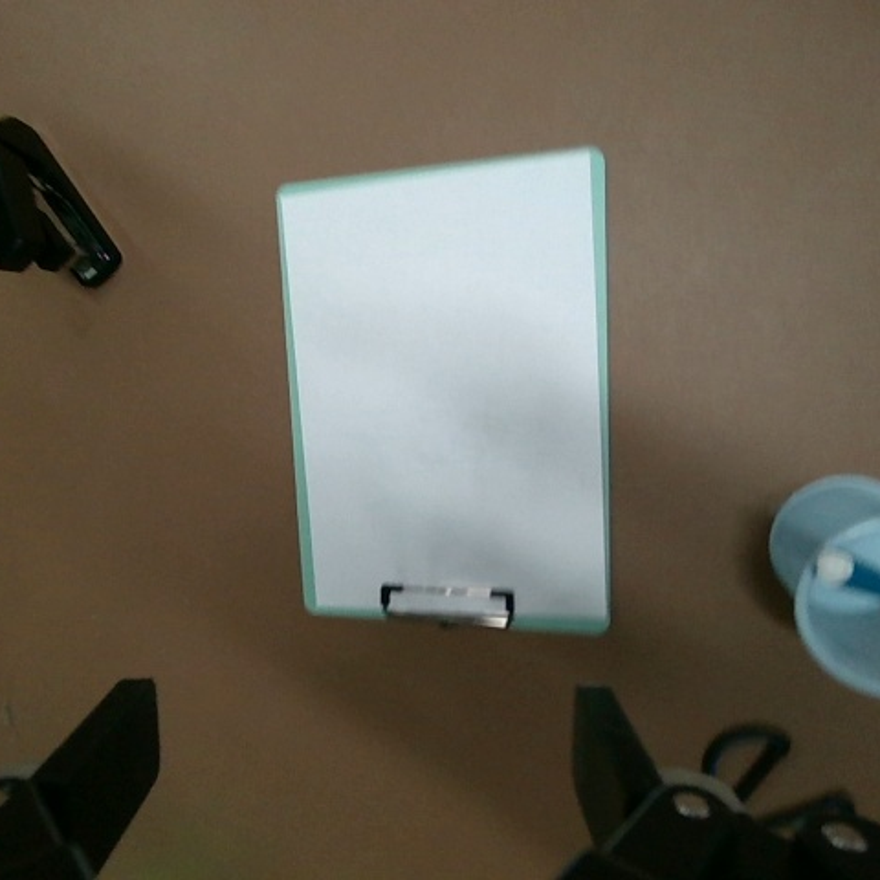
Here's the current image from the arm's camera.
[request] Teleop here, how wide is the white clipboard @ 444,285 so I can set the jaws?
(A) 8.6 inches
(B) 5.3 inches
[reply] A
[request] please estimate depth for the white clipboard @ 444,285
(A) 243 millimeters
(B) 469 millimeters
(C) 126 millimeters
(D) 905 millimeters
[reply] B
